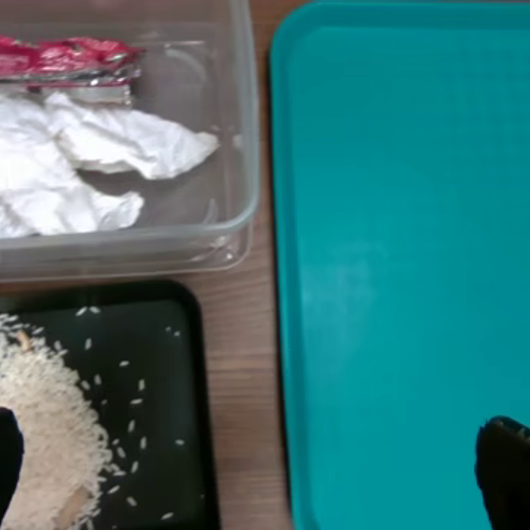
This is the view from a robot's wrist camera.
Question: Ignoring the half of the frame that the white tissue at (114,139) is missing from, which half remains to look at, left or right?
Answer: left

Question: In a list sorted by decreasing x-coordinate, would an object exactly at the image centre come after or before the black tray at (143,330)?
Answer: before

